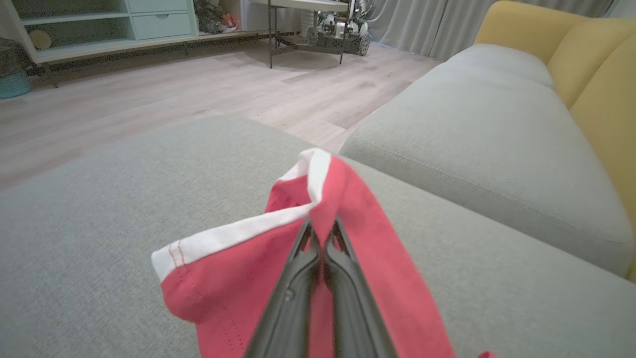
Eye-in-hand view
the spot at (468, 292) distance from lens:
21.4 centimeters.
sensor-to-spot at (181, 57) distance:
194.7 centimeters.
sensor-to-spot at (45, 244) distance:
21.9 centimeters.
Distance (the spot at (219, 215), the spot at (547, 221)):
50.7 centimeters.
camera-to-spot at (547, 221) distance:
39.7 centimeters.
